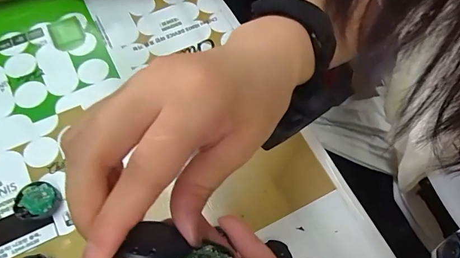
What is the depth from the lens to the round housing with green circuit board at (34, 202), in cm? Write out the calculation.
Edges: (14, 200), (62, 200)
Actual span parallel to the image plane ≈ 3.7 cm
Span in the image = 62 - 14 = 48 px
Focal length ≈ 360 px
Depth = focal length · actual span / span in the image = 360 · 3.7 / 48 = 27.8 cm
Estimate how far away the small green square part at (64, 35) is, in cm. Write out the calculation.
Edges: (51, 40), (83, 27)
Actual span parallel to the image plane ≈ 3.3 cm
Span in the image = √((83 - 51)² + (40 - 27)²) = 35 px
Depth = focal length · actual span / span in the image = 360 · 3.3 / 35 = 33.9 cm
